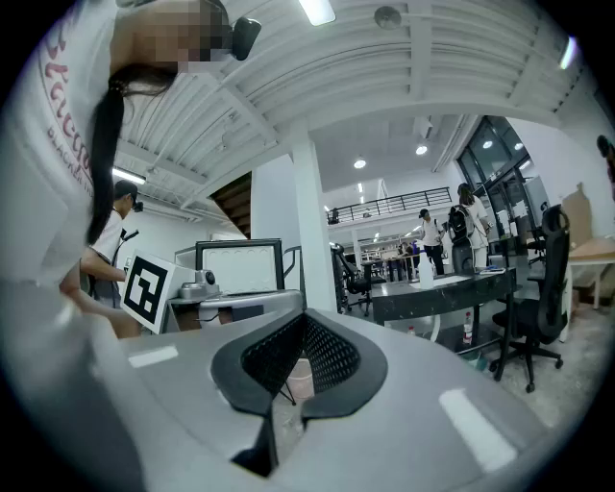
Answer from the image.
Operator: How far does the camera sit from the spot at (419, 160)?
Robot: About 5.43 m
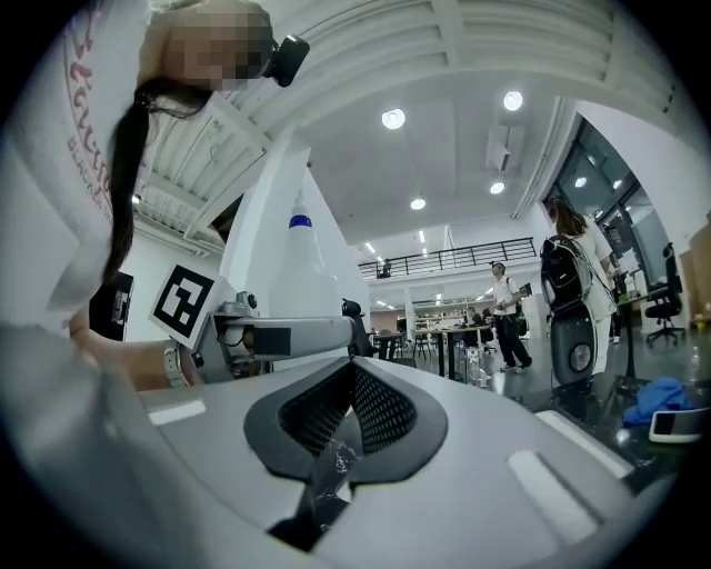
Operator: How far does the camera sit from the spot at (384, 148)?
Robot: About 4.10 m
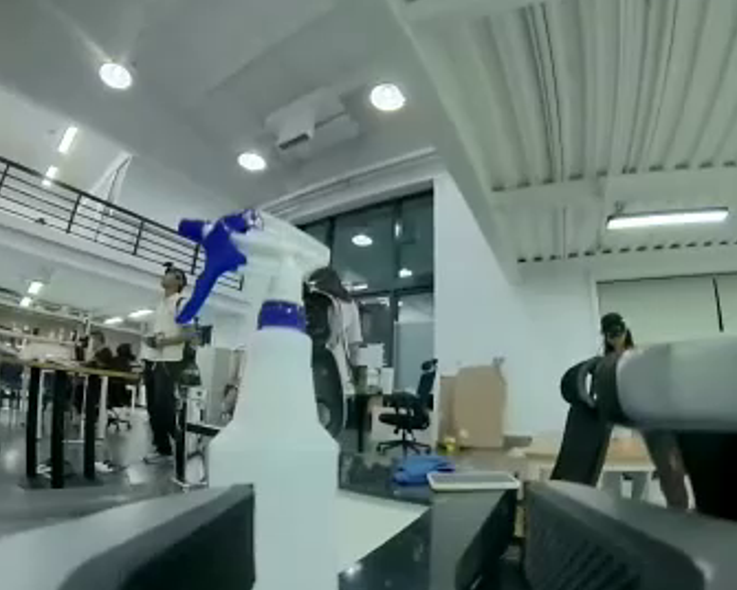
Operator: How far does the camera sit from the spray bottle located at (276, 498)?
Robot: About 0.15 m
